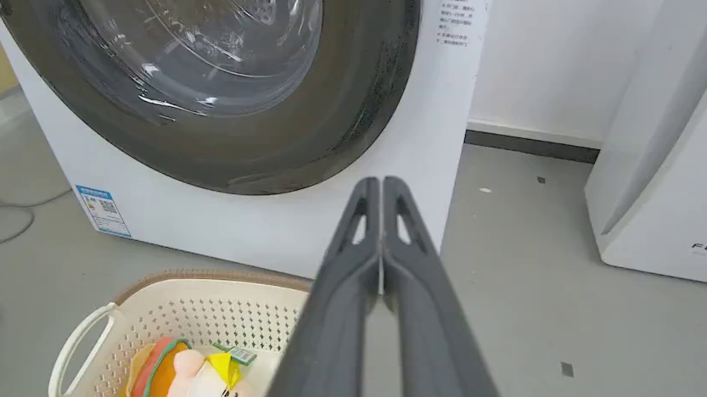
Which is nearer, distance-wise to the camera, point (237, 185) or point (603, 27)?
point (237, 185)

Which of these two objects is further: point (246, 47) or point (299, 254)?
point (299, 254)

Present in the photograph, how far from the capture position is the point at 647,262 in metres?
0.712

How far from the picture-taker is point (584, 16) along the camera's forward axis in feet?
2.535

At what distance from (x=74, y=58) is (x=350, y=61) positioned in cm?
35.0

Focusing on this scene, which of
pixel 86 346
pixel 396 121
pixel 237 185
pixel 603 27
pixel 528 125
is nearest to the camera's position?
pixel 396 121

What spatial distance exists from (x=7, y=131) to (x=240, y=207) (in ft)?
2.939

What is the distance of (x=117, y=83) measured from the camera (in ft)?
1.689

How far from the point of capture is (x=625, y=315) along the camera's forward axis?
0.680m

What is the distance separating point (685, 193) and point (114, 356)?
2.649 feet

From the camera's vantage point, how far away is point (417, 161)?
0.486 meters

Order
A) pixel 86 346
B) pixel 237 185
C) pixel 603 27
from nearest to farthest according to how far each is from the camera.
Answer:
pixel 237 185 → pixel 86 346 → pixel 603 27

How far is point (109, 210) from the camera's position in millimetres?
720

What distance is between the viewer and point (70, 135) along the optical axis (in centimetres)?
61.8

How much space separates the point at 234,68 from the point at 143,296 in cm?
30.9

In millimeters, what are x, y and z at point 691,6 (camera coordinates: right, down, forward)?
(457, -259, 513)

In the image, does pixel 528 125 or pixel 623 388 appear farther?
pixel 528 125

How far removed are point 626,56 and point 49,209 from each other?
1.218 m

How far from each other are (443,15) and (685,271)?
663 millimetres

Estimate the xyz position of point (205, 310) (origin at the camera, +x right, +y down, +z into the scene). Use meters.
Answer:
(-0.200, 0.152, 0.590)

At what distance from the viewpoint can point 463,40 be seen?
14.88 inches

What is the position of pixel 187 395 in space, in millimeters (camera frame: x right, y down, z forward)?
(-193, 230, 513)

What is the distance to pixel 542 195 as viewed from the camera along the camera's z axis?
0.900 m
